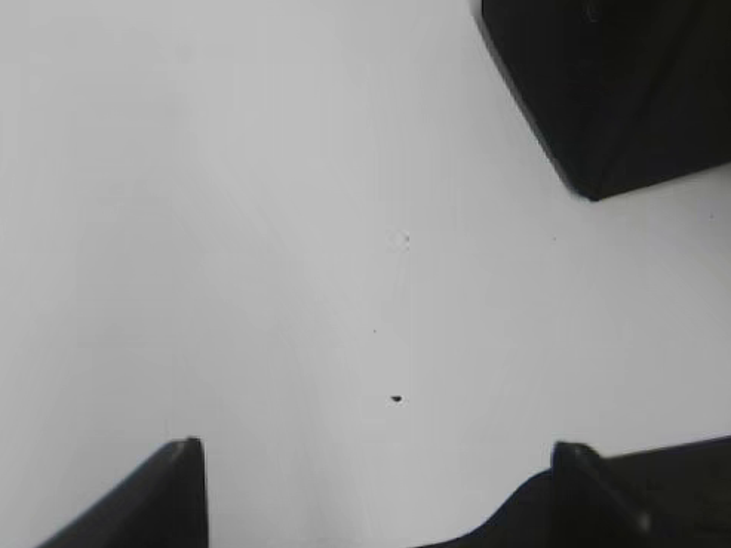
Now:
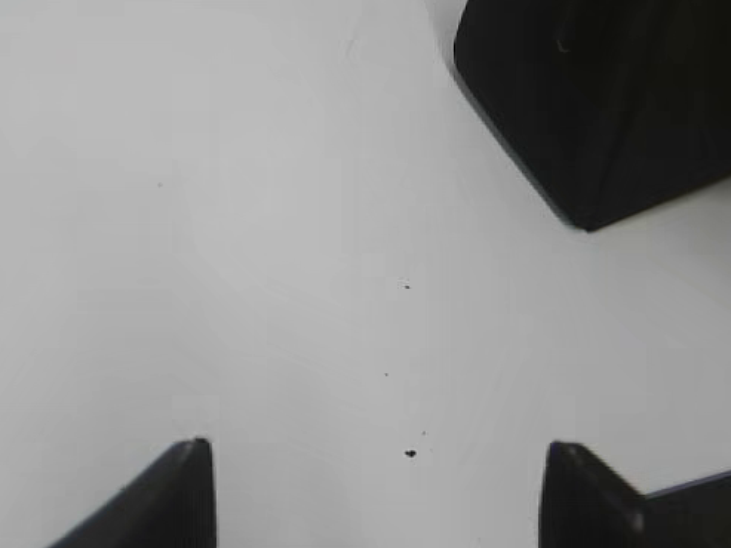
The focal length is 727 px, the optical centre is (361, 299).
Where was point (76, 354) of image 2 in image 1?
[84, 271]
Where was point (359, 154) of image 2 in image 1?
[376, 97]
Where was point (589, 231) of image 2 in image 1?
[593, 200]
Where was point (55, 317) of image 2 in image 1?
[65, 232]
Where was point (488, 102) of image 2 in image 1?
[511, 57]
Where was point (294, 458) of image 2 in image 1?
[284, 392]
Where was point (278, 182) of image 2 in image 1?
[293, 118]
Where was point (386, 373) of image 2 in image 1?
[379, 321]
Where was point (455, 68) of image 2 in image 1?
[481, 18]
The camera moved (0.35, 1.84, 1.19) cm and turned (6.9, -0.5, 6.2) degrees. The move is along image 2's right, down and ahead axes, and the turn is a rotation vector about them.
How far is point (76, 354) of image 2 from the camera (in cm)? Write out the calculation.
Same point in image 1: (84, 271)
Lens distortion: small
Without the rotation = (84, 271) rotated by (-6.9, 0.5, -6.2) degrees = (93, 388)
Shift in y = 388 - 354 = 34 px
Pixels from centre = 388 - 299 = 89 px
Depth = (focal length * move down - pixels from centre * move ahead) / shift = (727 * 1.84 - 89 * 1.19) / 34 = (1337.68 - 105.91) / 34 = 1231.77 / 34 = 36.2 cm
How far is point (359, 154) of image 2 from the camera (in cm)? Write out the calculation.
Same point in image 1: (376, 97)
Lens distortion: small
Without the rotation = (376, 97) rotated by (-6.9, 0.5, -6.2) degrees = (365, 188)
Shift in y = 188 - 154 = 34 px
Pixels from centre = 188 - 299 = -111 px
Depth = (focal length * move down - pixels from centre * move ahead) / shift = (727 * 1.84 - (-111) * 1.19) / 34 = (1337.68 - (-132.09)) / 34 = 1469.77 / 34 = 43.2 cm
